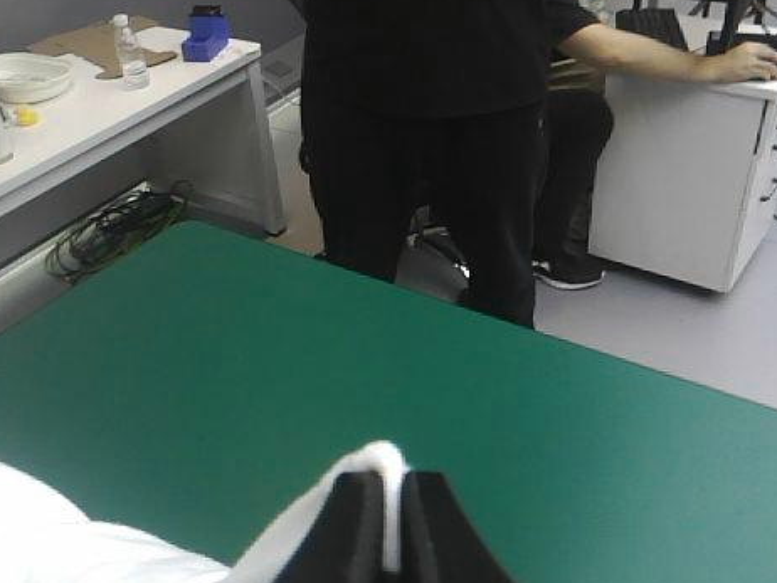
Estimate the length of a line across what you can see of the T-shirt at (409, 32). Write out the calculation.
True size: about 38.0 cm
Opposite edges: (308, 32), (545, 32)
Apparent size = 545 - 308 = 237 px
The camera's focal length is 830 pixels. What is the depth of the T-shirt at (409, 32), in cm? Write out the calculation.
Distance from the camera = focal length * true size / apparent size = 830 * 38.0 / 237 = 133.1 cm
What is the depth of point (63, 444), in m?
0.828
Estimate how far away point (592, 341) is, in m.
2.098
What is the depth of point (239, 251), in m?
1.096
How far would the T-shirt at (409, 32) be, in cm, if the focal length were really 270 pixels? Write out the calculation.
Distance from the camera = focal length * true size / apparent size = 270 * 38.0 / 237 = 43.3 cm
